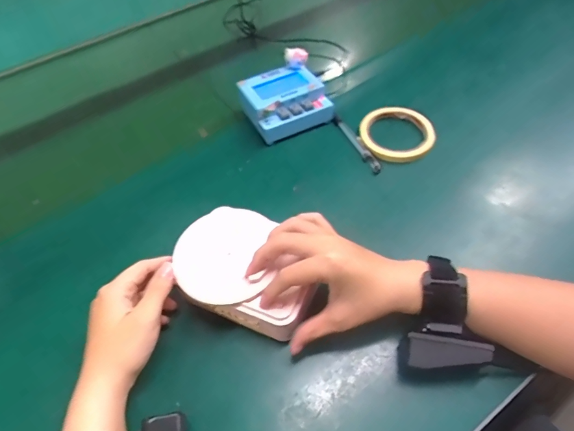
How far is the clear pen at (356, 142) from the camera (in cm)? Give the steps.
Opposite edges: (334, 115), (380, 172)
Physical size across the line of sight ~ 9.7 cm
Apparent size = sqrt((380 - 334)**2 + (172 - 115)**2) = 73 px
Focal length ~ 380 px
Distance from the camera = focal length * physical size / apparent size = 380 * 9.7 / 73 = 50.5 cm
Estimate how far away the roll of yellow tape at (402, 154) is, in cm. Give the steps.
Opposite edges: (358, 134), (435, 134)
Physical size across the line of sight ~ 10.2 cm
Apparent size = 435 - 358 = 77 px
Distance from the camera = focal length * physical size / apparent size = 380 * 10.2 / 77 = 50.3 cm
